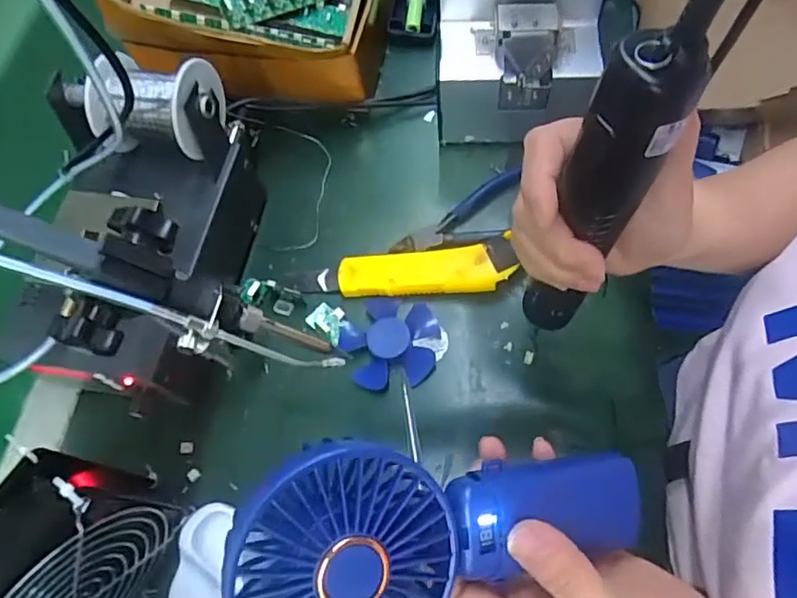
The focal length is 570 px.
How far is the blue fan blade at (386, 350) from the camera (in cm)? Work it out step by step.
Opposite edges: (338, 345), (446, 344)
Physical size ≈ 7.8 cm
Apparent size = √((446 − 338)² + (345 − 344)²) = 108 px
Depth = focal length × physical size / apparent size = 570 × 7.8 / 108 = 41.2 cm
